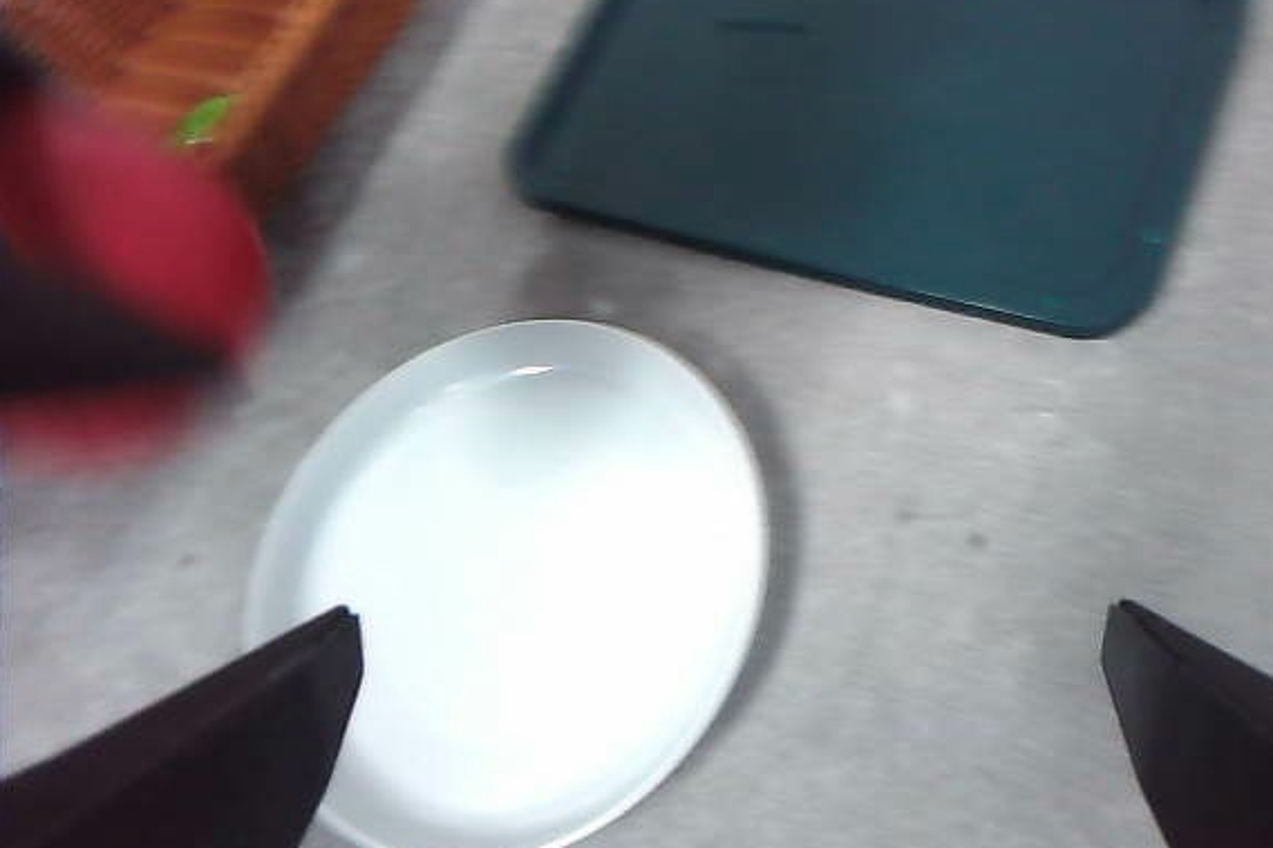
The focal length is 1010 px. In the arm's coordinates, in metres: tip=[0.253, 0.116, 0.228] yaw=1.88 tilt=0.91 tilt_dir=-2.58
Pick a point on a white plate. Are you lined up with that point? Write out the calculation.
White plate: pixel (531, 511)
Spot straight below the gripper: (943, 822)
Gap right in the image ≈ -0.134 m
Gap up in the image ≈ 0.104 m
Image right, in the arm's axes = (cos(yaw), sin(yaw)) = (cos(1.88), sin(1.88)) = (-0.304, 0.953)
Image up, in the arm's axes = (-sin(yaw), cos(yaw)) = (-0.953, -0.304)
Move = gap right × image right + gap up × image up = -0.134 × (-0.304, 0.953) + 0.104 × (-0.953, -0.304) = (-0.058, -0.159) m
New position = tip + move = (0.253, 0.116) + (-0.058, -0.159) = (0.195, -0.043) m
Distance to move = √((-0.058)² + (-0.159)²) = 0.169 m
Lined up (within 0.02 m)? 0.169 ≥ 0.02, so no
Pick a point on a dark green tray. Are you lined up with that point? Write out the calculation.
Dark green tray: pixel (945, 119)
Spot straight below the gripper: (943, 822)
Gap right in the image ≈ 0.026 m
Gap up in the image ≈ 0.247 m
Image right, in the arm's axes = (cos(yaw), sin(yaw)) = (cos(1.88), sin(1.88)) = (-0.304, 0.953)
Image up, in the arm's axes = (-sin(yaw), cos(yaw)) = (-0.953, -0.304)
Move = gap right × image right + gap up × image up = 0.026 × (-0.304, 0.953) + 0.247 × (-0.953, -0.304) = (-0.243, -0.050) m
New position = tip + move = (0.253, 0.116) + (-0.243, -0.050) = (0.010, 0.066) m
Distance to move = √((-0.243)² + (-0.050)²) = 0.248 m
Lined up (within 0.02 m)? 0.248 ≥ 0.02, so no
